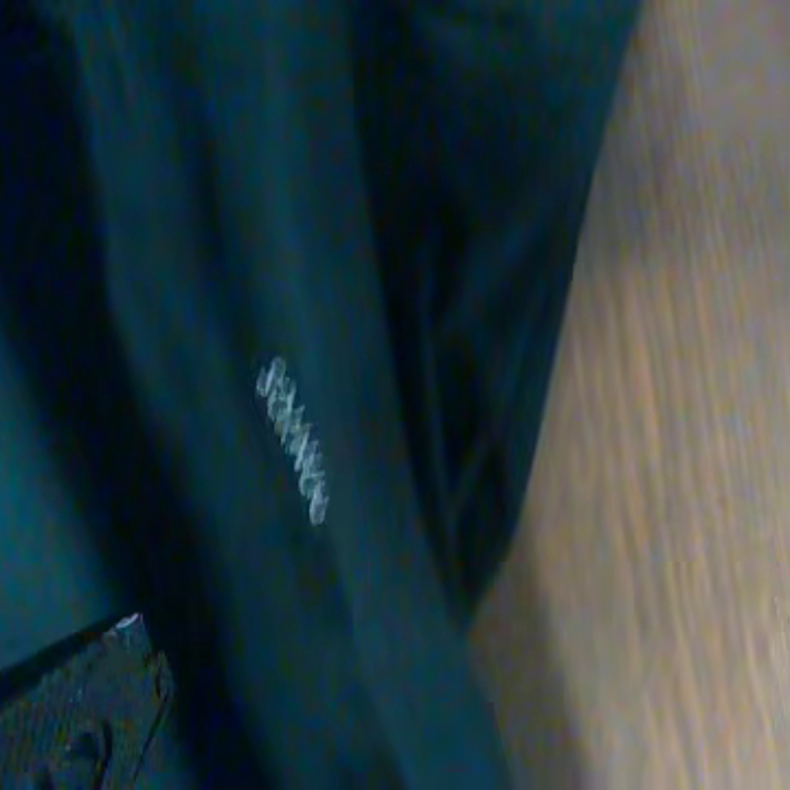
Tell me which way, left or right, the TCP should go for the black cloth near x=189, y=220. Left.
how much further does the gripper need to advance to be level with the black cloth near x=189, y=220 12.2 cm.
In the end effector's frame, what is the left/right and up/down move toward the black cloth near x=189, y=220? Left by 8.1 cm / up by 3.4 cm.
